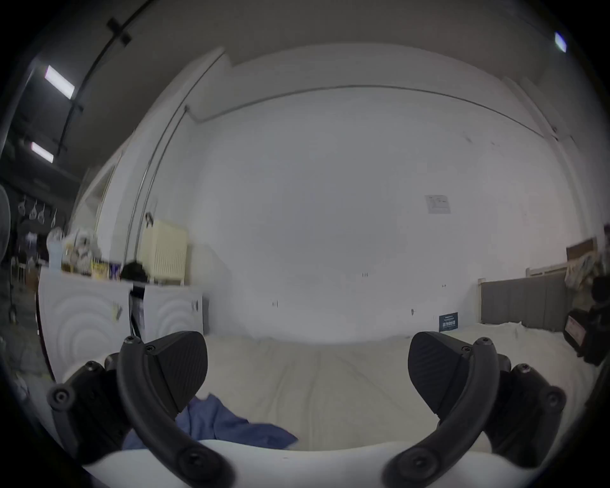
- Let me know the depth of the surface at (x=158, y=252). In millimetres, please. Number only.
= 1070
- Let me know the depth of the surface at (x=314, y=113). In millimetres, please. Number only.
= 1626
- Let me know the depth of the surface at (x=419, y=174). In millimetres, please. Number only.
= 1266
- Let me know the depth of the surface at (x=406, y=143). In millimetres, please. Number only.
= 1354
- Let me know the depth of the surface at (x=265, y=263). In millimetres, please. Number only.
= 1341
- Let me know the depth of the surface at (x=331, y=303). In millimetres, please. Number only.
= 1180
